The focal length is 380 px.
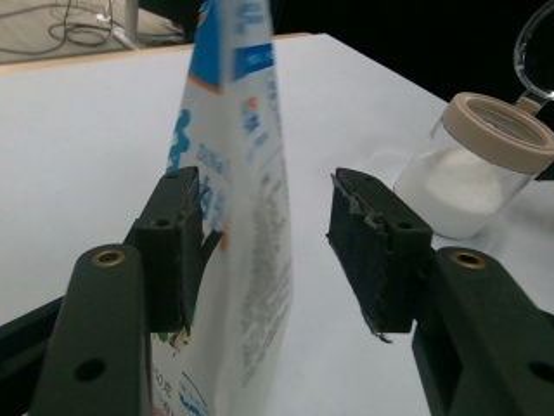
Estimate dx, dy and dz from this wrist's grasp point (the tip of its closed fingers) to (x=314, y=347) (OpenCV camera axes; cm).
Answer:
(2.6, 8.3, 10.5)

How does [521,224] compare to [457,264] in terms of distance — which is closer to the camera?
[457,264]

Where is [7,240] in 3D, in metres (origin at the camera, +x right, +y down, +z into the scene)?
(-0.151, 0.018, 0.196)

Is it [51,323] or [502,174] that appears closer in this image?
[51,323]

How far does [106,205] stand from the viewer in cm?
23.6

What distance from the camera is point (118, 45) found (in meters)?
1.784

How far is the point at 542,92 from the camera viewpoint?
0.311m

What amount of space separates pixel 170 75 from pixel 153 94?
0.046 meters

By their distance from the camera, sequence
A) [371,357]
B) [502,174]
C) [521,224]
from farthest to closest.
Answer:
1. [521,224]
2. [502,174]
3. [371,357]

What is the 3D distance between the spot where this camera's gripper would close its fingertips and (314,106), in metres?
0.341

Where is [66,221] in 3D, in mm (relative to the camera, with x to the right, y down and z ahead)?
(-129, 8, 218)

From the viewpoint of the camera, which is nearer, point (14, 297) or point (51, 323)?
point (51, 323)

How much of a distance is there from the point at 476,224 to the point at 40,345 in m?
0.322

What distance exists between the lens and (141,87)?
0.350 meters

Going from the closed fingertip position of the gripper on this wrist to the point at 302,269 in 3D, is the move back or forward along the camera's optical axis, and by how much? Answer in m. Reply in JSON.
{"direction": "forward", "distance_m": 0.144}

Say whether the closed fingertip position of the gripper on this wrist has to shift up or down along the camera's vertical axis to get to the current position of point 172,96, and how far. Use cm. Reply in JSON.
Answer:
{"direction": "up", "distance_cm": 10.4}

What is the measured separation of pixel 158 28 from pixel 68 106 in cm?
207.4

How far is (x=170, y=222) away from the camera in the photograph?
7.8cm

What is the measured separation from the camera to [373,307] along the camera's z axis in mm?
89

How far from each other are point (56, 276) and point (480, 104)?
32.7 cm

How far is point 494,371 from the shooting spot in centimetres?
5.5

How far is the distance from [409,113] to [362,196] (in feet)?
1.433

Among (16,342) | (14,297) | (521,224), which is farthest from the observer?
(521,224)

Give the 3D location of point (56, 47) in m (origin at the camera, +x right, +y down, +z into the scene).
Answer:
(-0.993, -0.722, 1.594)

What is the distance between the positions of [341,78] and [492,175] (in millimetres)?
282

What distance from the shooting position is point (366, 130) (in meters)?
0.421

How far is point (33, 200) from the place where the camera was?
0.221 metres
